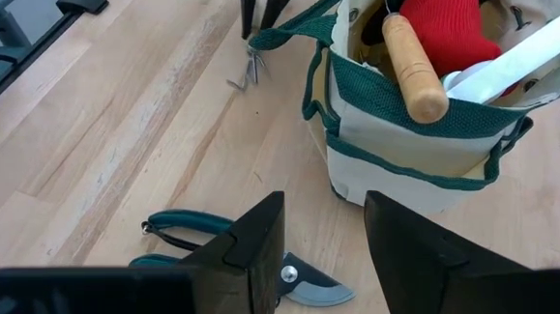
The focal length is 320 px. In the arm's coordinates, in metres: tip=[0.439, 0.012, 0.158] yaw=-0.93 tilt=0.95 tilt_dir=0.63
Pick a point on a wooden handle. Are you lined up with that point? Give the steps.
Wooden handle: at (413, 66)
Where the gripper would land if it went straight down: (305, 284)
Gap right in the image: about 0.045 m
Gap up in the image: about 0.067 m
Image right, in the arm's axes = (cos(yaw), sin(yaw)) = (cos(-0.93), sin(-0.93)) = (0.598, -0.802)
Image up, in the arm's axes = (-sin(yaw), cos(yaw)) = (0.802, 0.598)
Move = gap right * image right + gap up * image up = 0.045 * (0.598, -0.802) + 0.067 * (0.802, 0.598) = (0.081, 0.004) m
Target = tip + move = (0.439, 0.012) + (0.081, 0.004) = (0.520, 0.016) m
Length of the move = sqrt(0.081^2 + 0.004^2) = 0.081 m
Lined up (within 0.02 m)? 0.081 >= 0.02, so no
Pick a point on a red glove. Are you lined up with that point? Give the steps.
Red glove: at (446, 17)
Where the gripper would land if it went straight down: (305, 284)
Gap right in the image: about 0.082 m
Gap up in the image: about 0.125 m
Image right, in the arm's axes = (cos(yaw), sin(yaw)) = (cos(-0.93), sin(-0.93)) = (0.598, -0.802)
Image up, in the arm's axes = (-sin(yaw), cos(yaw)) = (0.802, 0.598)
Move = gap right * image right + gap up * image up = 0.082 * (0.598, -0.802) + 0.125 * (0.802, 0.598) = (0.149, 0.009) m
Target = tip + move = (0.439, 0.012) + (0.149, 0.009) = (0.588, 0.021) m
Length of the move = sqrt(0.149^2 + 0.009^2) = 0.149 m
Lined up (within 0.02 m)? 0.149 >= 0.02, so no
